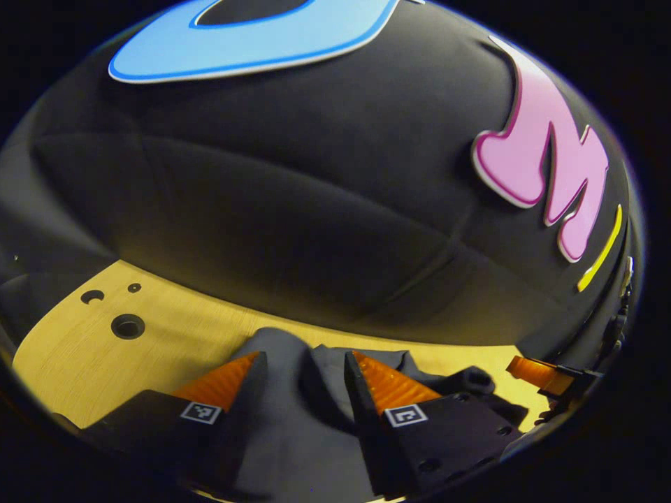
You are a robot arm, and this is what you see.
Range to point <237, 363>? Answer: Along the camera's viewing axis, point <237, 363> is 10.8 centimetres out.
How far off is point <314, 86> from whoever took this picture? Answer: The camera's distance to point <314, 86> comes out to 11.0 centimetres.
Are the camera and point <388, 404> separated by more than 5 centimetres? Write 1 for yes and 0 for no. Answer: 1
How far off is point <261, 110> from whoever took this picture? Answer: Point <261, 110> is at a depth of 11.9 centimetres.
